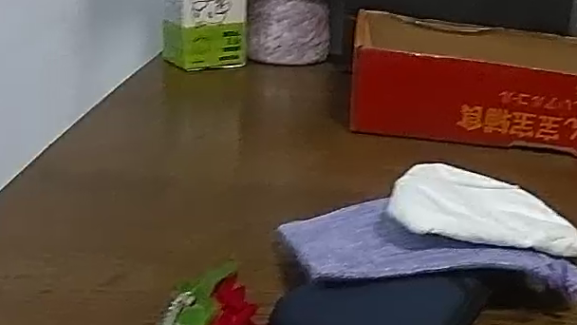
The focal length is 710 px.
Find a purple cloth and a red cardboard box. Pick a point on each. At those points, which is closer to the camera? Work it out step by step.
Purple cloth: at (347, 244), depth ≈ 32.6 cm
Red cardboard box: at (426, 81), depth ≈ 55.2 cm
Comparison: 32.6 < 55.2
Closer to the camera: purple cloth
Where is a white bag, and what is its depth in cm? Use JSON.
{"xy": [463, 205], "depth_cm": 33.2}
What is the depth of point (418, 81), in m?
0.552
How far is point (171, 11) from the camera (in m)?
0.735
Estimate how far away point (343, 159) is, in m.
0.523
